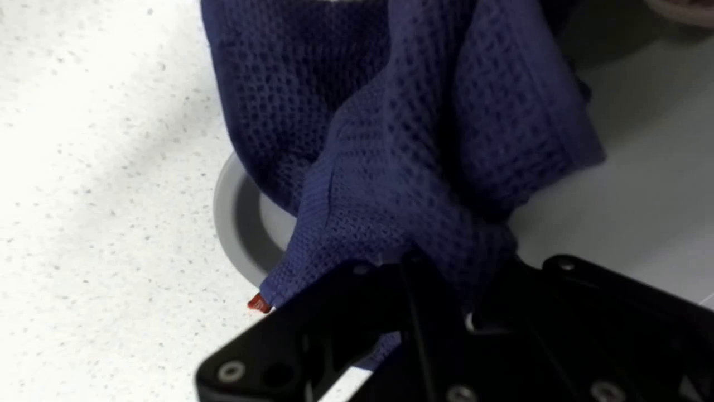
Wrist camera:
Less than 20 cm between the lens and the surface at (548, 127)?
yes
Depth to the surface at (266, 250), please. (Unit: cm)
22.4 cm
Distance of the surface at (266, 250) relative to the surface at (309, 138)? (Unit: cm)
7.5 cm
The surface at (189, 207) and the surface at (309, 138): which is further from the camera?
the surface at (189, 207)
